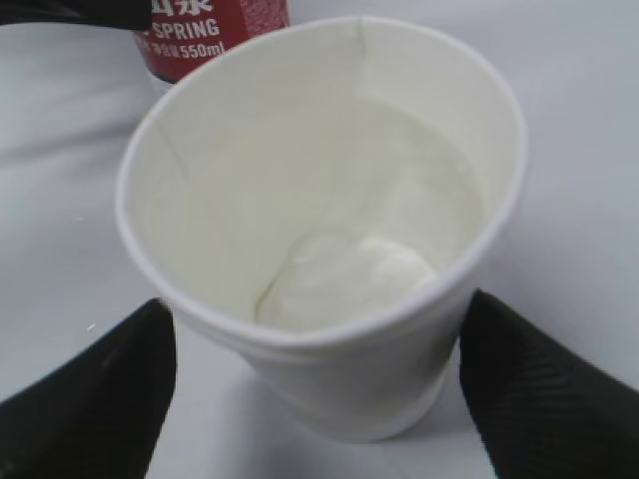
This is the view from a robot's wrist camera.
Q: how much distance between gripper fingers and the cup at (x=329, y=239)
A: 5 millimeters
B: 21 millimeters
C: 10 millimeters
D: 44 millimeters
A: D
